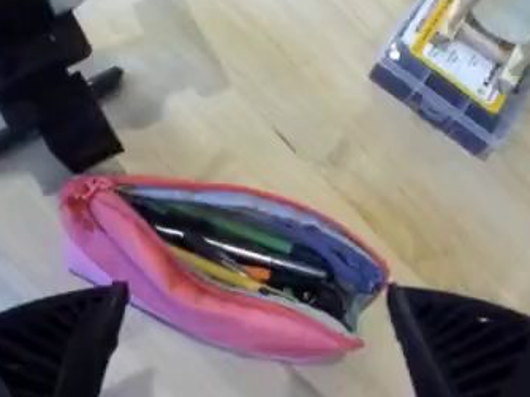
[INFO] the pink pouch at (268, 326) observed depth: 36.8cm
